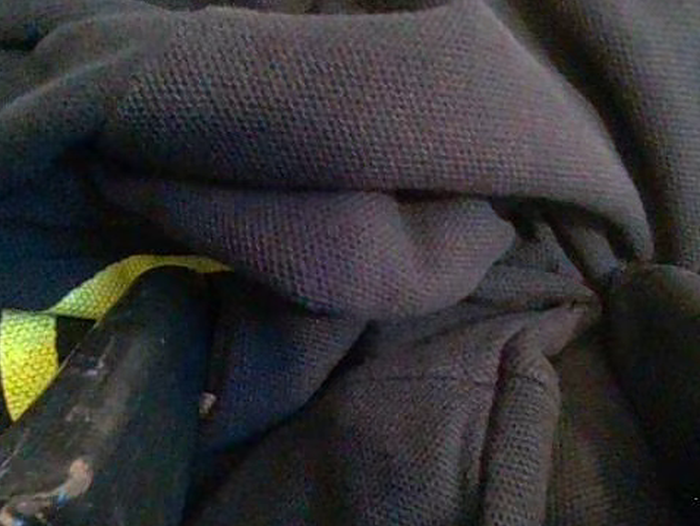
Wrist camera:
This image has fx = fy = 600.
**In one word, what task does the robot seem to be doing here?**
Folding

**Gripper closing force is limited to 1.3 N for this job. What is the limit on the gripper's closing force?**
The closing force is limited to 1.3 N.

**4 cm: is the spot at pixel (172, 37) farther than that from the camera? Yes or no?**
yes

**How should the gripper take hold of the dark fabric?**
Pinch a raised fold gently and lift it slowly so it doesn't snag.

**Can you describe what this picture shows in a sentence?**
A close-up of crumpled dark grey or black woven-looking fabric, with a worn black gripper finger and a bright yellow strap at the lower left.

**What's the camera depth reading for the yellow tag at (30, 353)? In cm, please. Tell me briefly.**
I'd say 9.3 cm.

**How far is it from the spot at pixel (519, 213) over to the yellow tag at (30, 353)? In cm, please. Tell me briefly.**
I'd say 8.0 cm.

